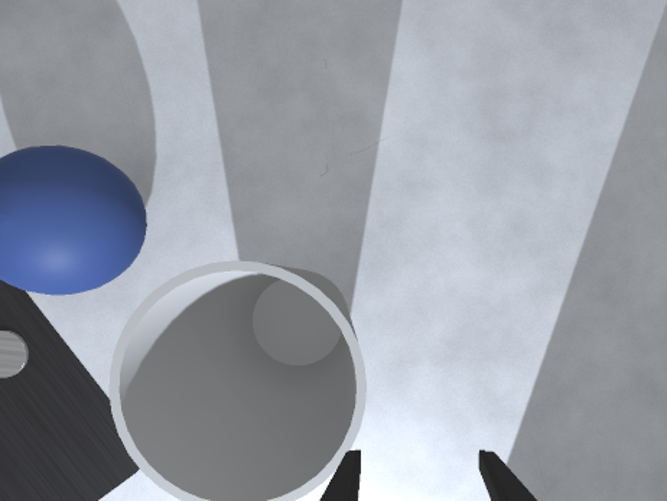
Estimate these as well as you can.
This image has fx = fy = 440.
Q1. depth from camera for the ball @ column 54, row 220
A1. About 0.183 meters.

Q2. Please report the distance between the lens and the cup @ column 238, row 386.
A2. About 0.199 meters.

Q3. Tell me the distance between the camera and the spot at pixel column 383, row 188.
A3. About 0.232 meters.

